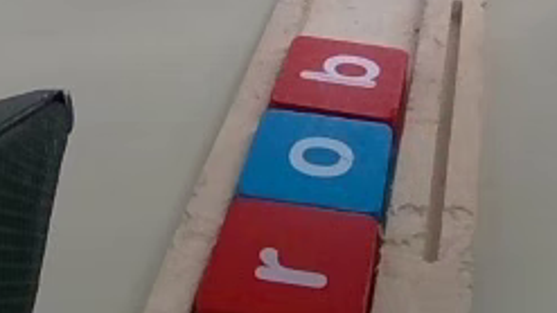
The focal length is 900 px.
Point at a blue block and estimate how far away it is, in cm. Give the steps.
Position in the image: (328, 163)
Edges: (251, 150), (390, 172)
Apparent size = sqrt((390 - 251)^2 + (172 - 150)^2) = 141 px
True size ≈ 3.2 cm
Distance from the camera = focal length * true size / apparent size = 900 * 3.2 / 141 = 20.4 cm
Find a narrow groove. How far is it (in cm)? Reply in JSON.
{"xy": [454, 32], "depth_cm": 27.1}
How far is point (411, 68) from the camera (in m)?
0.25
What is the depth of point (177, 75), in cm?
25.4
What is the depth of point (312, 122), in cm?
21.8
